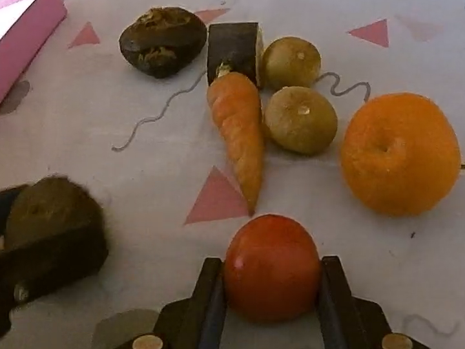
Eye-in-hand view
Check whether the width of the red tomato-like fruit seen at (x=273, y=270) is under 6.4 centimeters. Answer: yes
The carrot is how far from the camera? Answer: 15.4 centimeters
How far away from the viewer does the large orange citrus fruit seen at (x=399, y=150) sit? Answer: 11.6 centimeters
